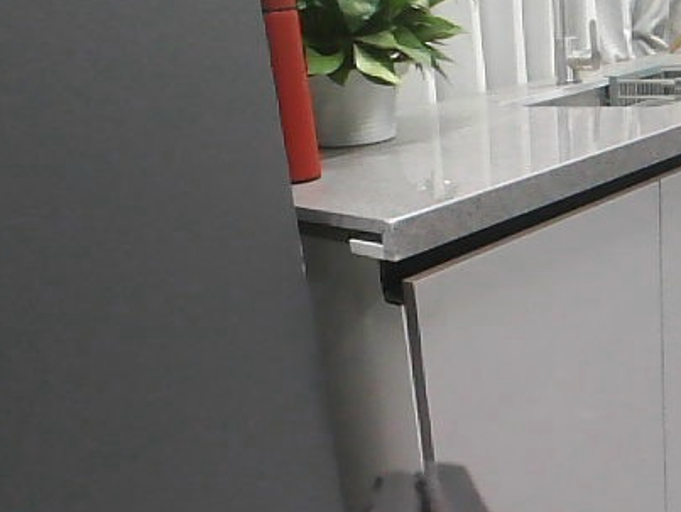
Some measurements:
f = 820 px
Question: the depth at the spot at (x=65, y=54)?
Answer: About 21.0in from the camera.

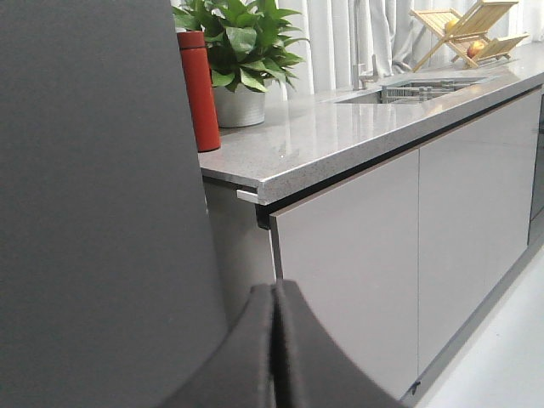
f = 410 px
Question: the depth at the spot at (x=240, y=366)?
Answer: About 2.9in from the camera.

